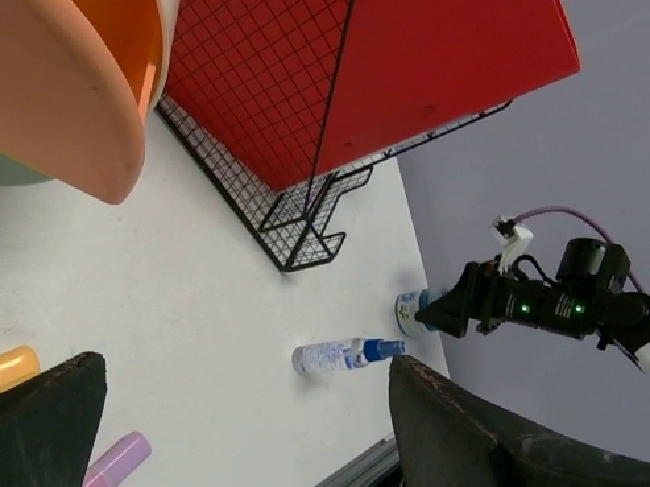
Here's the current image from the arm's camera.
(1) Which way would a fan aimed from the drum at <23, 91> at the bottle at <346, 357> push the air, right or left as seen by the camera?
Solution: Right
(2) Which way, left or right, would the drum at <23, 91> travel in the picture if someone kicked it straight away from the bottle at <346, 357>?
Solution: Left
